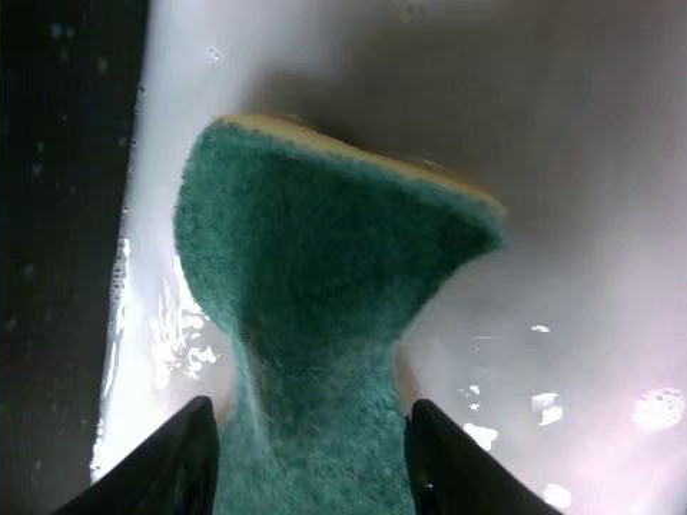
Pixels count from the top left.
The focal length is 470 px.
[INFO] point column 644, row 362 camera distance: 12.0 cm
[INFO] point column 149, row 42 range from camera: 11.5 cm
[INFO] point column 627, row 296 distance from viewpoint: 11.7 cm
[INFO] measured depth of point column 2, row 437: 11.2 cm
[INFO] point column 591, row 120 depth: 10.7 cm
[INFO] sensor-to-point column 667, row 252 distance: 11.2 cm
